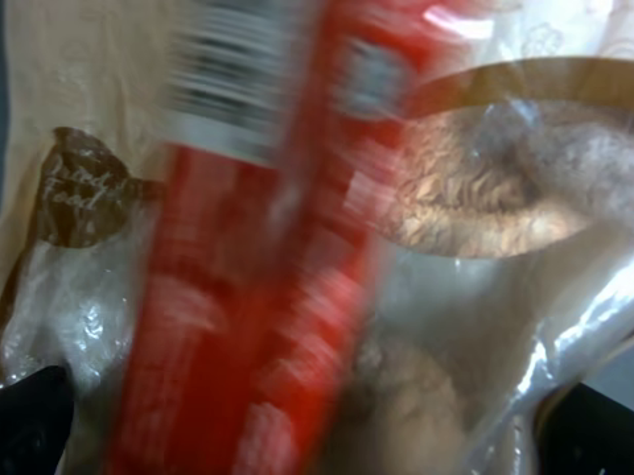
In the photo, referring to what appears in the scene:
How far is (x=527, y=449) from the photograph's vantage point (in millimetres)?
88

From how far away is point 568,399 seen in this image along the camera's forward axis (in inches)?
3.13

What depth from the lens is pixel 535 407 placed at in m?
0.085

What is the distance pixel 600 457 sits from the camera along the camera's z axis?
69 mm

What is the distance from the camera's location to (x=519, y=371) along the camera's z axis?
86 millimetres

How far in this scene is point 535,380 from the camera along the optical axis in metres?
0.086

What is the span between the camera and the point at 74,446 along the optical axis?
90 mm

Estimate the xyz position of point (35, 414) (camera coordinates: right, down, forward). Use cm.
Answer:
(-5.4, 3.4, 7.9)

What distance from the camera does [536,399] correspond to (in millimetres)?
85

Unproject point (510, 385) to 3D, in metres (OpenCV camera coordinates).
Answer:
(0.038, 0.029, 0.086)

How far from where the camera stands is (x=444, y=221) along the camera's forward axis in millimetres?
91

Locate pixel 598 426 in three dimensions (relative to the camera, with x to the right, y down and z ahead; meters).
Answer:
(0.045, 0.031, 0.071)
